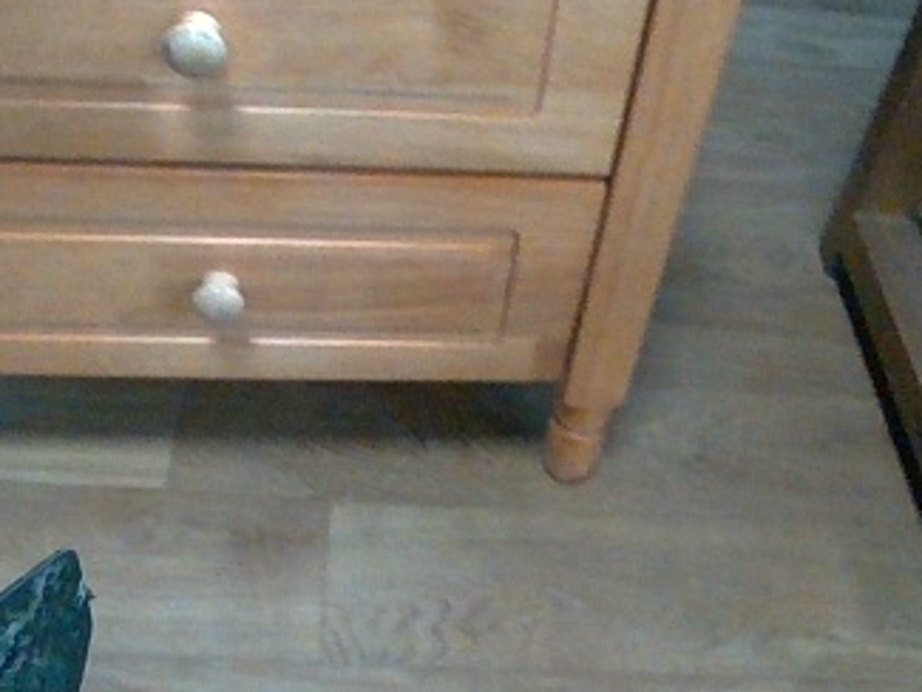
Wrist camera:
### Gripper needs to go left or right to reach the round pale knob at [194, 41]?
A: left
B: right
A: left

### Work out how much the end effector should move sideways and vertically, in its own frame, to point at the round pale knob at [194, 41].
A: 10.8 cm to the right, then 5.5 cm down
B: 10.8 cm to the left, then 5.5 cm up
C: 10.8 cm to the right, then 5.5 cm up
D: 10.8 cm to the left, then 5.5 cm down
D: 10.8 cm to the left, then 5.5 cm down

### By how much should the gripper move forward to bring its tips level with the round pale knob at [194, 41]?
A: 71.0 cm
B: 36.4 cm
B: 36.4 cm

